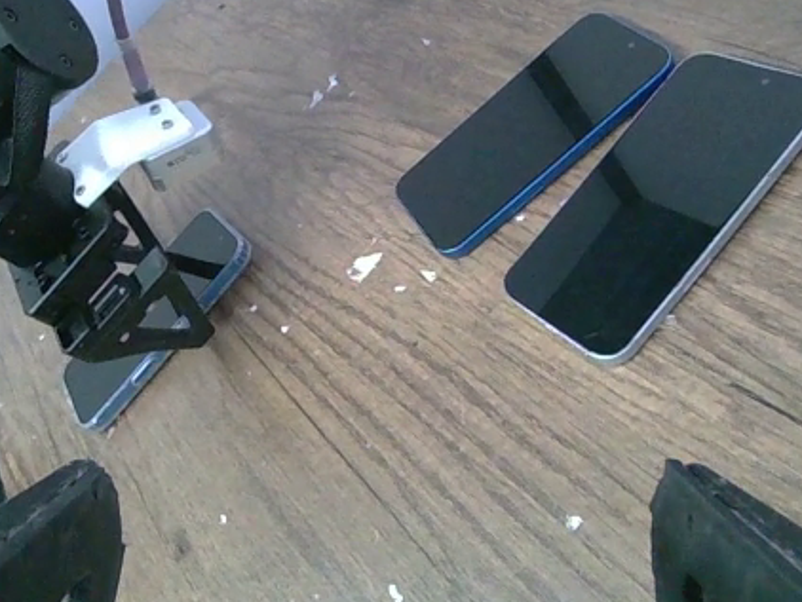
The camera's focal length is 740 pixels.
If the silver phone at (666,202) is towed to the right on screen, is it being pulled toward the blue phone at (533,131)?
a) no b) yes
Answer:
a)
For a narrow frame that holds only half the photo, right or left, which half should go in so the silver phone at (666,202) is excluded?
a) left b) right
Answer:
a)
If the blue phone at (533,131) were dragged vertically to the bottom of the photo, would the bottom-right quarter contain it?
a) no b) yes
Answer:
b)
